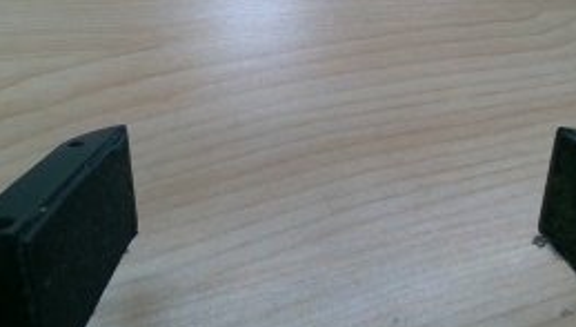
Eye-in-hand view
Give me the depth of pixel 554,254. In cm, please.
13.6
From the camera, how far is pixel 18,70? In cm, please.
15.1
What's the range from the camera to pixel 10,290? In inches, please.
2.4
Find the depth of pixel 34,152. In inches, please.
5.3
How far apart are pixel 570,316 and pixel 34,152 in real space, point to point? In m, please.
0.150
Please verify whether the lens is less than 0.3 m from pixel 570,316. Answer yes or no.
Yes.
